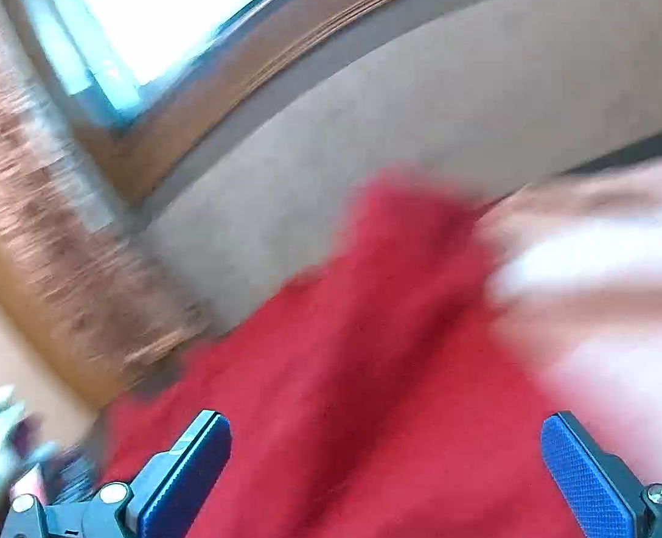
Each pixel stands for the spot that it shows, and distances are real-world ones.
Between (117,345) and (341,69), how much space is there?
76.2 cm

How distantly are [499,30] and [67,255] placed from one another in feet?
3.132

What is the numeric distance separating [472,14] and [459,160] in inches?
10.72

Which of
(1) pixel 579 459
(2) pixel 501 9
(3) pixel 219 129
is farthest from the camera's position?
(3) pixel 219 129

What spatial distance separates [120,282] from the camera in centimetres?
71.3

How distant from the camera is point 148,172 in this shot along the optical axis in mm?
750

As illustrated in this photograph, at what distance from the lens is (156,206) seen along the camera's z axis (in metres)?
0.782

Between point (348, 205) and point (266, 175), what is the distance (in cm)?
16.7

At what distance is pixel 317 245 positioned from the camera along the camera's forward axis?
2.485ft

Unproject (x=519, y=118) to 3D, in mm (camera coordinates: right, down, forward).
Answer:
(318, -270, 566)

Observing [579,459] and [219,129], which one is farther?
[219,129]

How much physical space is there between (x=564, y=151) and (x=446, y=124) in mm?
226

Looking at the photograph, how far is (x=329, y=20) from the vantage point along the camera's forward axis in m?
0.569

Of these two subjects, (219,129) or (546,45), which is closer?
(546,45)

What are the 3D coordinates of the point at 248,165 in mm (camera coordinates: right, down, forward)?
(-161, -199, 699)

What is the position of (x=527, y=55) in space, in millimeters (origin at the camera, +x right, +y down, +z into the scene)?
(317, -375, 509)

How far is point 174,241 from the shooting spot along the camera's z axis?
0.807 metres

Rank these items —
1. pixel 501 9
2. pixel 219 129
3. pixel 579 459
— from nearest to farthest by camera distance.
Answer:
pixel 579 459
pixel 501 9
pixel 219 129

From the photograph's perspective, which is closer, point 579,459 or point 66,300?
point 579,459

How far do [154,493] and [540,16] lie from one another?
28.71 inches

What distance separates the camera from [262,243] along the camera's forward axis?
773 millimetres

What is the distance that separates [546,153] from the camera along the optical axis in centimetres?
58.1

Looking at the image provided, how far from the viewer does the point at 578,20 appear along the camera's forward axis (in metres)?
0.436
